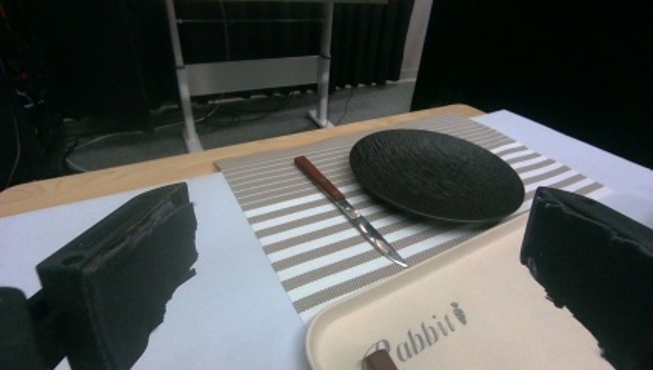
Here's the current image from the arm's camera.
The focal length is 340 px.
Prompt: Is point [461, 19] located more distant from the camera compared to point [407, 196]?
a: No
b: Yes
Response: b

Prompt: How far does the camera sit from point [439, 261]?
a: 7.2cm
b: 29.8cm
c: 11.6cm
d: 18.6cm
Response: b

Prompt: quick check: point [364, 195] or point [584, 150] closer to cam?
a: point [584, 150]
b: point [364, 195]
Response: b

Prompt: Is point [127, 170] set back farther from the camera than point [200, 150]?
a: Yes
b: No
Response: b

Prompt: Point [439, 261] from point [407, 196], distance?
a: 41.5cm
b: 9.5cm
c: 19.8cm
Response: b

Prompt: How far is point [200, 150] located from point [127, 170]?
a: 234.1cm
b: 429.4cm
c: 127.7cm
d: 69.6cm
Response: c

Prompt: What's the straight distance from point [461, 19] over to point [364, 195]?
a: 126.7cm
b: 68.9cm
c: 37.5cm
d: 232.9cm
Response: a

